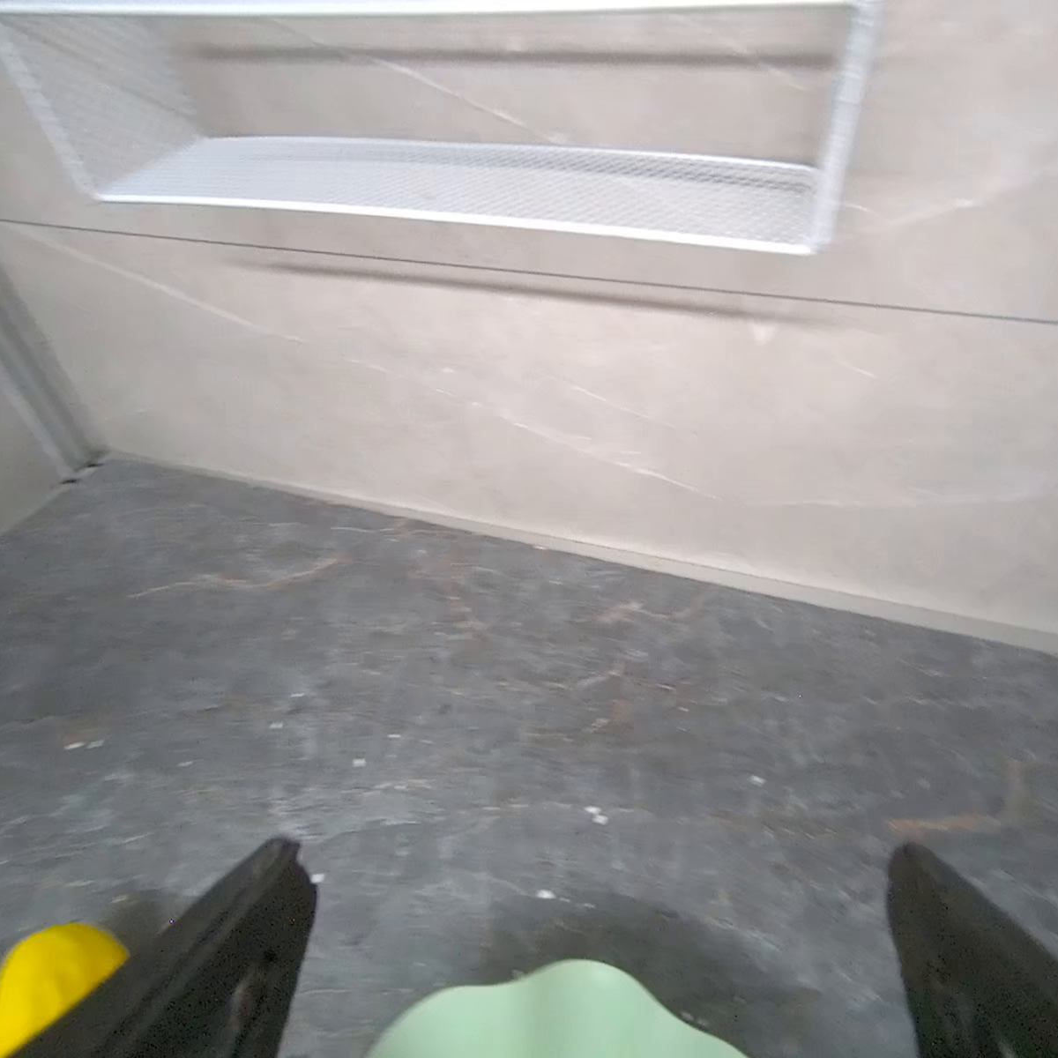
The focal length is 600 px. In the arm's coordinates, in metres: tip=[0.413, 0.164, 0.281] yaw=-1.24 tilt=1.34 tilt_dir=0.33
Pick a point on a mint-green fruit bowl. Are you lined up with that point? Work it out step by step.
Mint-green fruit bowl: at (577, 1011)
Spot straight below the gripper: below the image
Error right in the image ≈ -0.008 m
Error up in the image ≈ 0.032 m
Image right, in the arm's axes = (cos(yaw), sin(yaw)) = (cos(-1.24), sin(-1.24)) = (0.325, -0.946)
Image up, in the arm's axes = (-sin(yaw), cos(yaw)) = (0.946, 0.325)
Move = error right × image right + error up × image up = -0.008 × (0.325, -0.946) + 0.032 × (0.946, 0.325) = (0.028, 0.018) m
Goal = tip + move = (0.413, 0.164) + (0.028, 0.018) = (0.441, 0.182) m
Length of the move = √(0.028² + 0.018²) = 0.033 m
Lined up (within 0.02 m)? 0.033 ≥ 0.02, so no
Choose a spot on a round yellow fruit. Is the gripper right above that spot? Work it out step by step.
Round yellow fruit: at (55, 967)
Spot straight below the gripper: below the image
Error right in the image ≈ -0.242 m
Error up in the image ≈ 0.045 m
Image right, in the arm's axes = (cos(yaw), sin(yaw)) = (cos(-1.24), sin(-1.24)) = (0.325, -0.946)
Image up, in the arm's axes = (-sin(yaw), cos(yaw)) = (0.946, 0.325)
Move = error right × image right + error up × image up = -0.242 × (0.325, -0.946) + 0.045 × (0.946, 0.325) = (-0.036, 0.244) m
Goal = tip + move = (0.413, 0.164) + (-0.036, 0.244) = (0.377, 0.408) m
Length of the move = √((-0.036)² + 0.244²) = 0.247 m
Lined up (within 0.02 m)? 0.247 ≥ 0.02, so no
